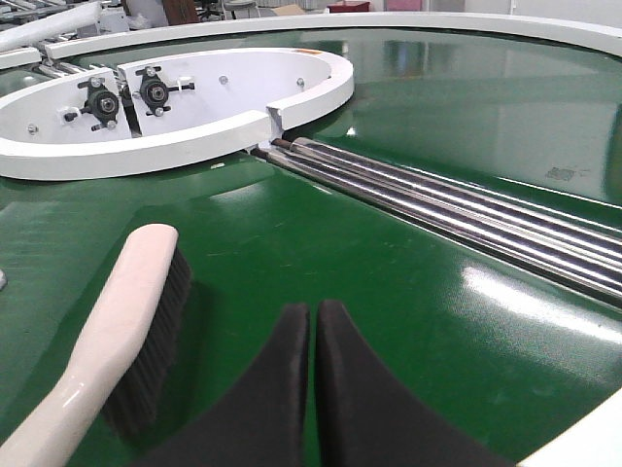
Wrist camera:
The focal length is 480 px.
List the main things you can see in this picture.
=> There is a brush with a pale handle, several shiny metal rods, a curved white rim, two dark metal fittings and dark gripper fingers on or around a green surface.
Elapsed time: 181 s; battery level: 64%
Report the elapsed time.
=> The elapsed time is 181 s.
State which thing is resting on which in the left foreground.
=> A brush with a pale handle and dark bristles is resting on the green surface.
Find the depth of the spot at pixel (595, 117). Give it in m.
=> Depth: 0.648 m.
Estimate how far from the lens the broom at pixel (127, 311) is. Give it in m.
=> Somewhere near 0.279 m.
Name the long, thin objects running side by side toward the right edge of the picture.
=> shiny metal rods
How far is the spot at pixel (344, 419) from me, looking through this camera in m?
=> Somewhere near 0.072 m.
